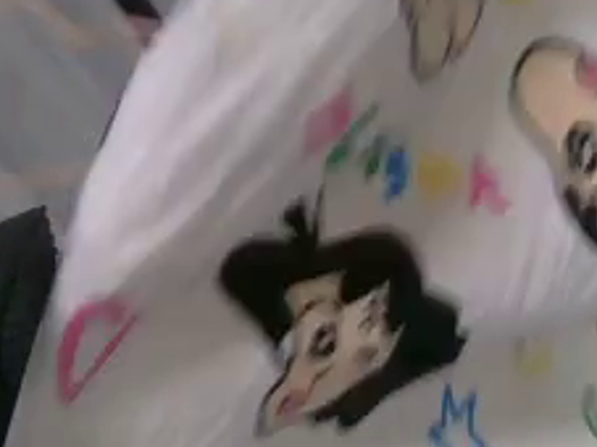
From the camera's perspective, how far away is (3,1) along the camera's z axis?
1.125m

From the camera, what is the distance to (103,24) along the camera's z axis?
1245mm

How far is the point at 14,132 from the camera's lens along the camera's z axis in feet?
3.812

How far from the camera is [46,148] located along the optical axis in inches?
47.46

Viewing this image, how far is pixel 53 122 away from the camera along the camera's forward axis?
121.2 centimetres
